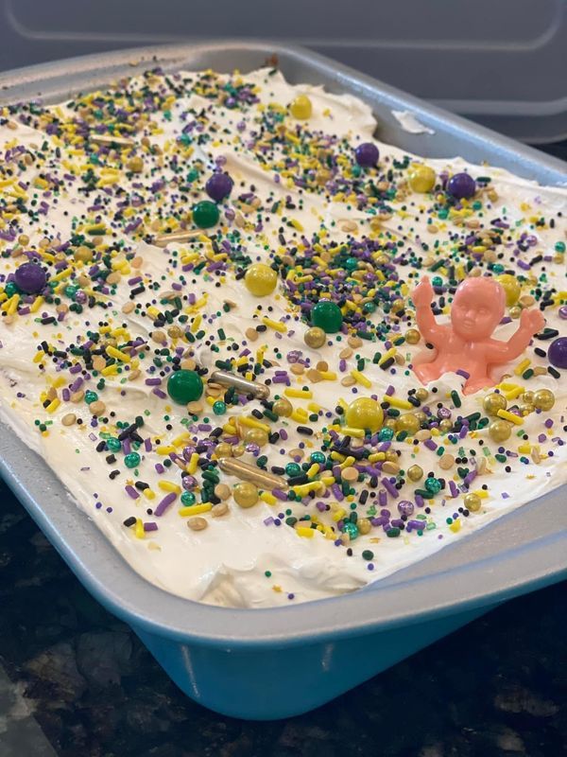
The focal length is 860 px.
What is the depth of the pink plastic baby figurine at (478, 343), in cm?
24.1
